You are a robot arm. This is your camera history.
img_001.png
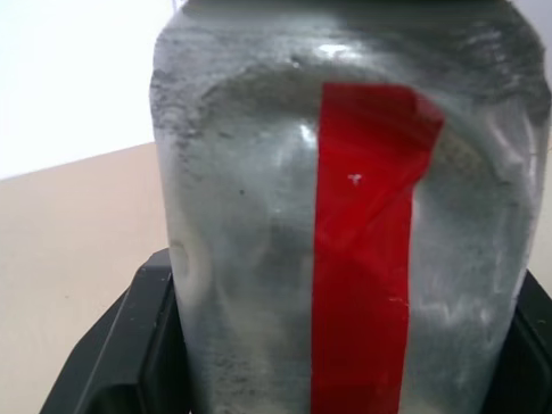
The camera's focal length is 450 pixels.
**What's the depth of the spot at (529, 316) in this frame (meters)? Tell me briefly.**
Estimated at 0.065 m.

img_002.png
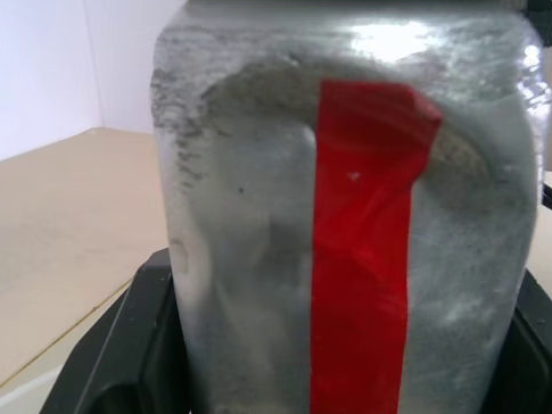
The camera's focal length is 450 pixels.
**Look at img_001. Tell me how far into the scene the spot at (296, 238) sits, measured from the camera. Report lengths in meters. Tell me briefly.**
Maybe 0.055 m.

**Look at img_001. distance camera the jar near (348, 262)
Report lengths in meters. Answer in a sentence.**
The depth is 0.055 m.

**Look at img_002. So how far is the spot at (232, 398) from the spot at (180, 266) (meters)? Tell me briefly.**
Looks like 0.021 m.

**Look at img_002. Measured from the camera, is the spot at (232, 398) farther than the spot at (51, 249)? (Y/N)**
N.

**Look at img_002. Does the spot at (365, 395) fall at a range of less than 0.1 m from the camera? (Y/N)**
Y.

